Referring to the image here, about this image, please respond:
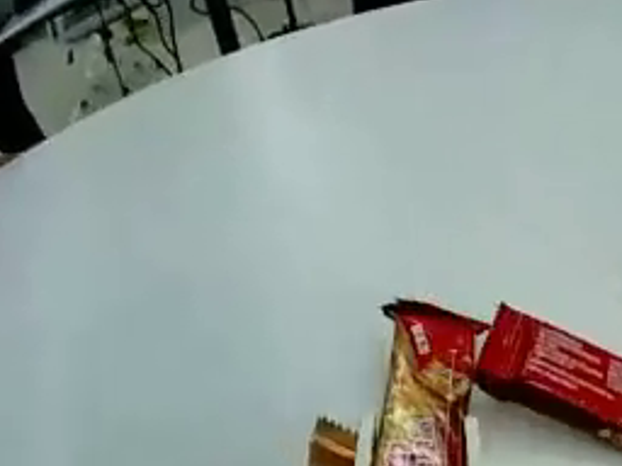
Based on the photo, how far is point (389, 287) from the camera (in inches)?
8.87

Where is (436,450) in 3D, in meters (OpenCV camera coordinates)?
(0.032, 0.056, 0.122)

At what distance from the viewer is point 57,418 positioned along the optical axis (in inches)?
8.47

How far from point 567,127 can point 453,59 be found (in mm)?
142

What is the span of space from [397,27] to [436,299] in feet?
1.214

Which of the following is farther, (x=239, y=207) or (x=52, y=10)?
(x=52, y=10)

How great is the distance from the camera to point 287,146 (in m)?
0.344

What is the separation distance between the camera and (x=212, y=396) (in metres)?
0.203

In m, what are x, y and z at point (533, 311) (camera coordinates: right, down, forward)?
(0.091, 0.031, 0.196)

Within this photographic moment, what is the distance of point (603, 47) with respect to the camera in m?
0.392

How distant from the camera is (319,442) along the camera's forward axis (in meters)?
0.160

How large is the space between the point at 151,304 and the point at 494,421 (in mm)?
177

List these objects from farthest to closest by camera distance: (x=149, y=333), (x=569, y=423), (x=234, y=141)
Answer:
(x=234, y=141) > (x=149, y=333) > (x=569, y=423)

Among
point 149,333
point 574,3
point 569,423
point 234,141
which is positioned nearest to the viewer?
point 569,423

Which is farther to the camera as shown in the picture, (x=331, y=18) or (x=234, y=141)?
(x=331, y=18)

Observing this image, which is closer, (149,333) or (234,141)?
(149,333)

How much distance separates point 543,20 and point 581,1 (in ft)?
0.369

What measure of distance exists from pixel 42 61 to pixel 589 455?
392.6 centimetres

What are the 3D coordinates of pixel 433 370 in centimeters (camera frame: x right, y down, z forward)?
(3.6, 4.1, 14.5)

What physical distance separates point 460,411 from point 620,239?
143 millimetres

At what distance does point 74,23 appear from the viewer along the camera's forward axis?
9.712ft

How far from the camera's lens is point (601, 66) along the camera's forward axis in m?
0.360

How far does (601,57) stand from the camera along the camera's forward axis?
37.5 cm
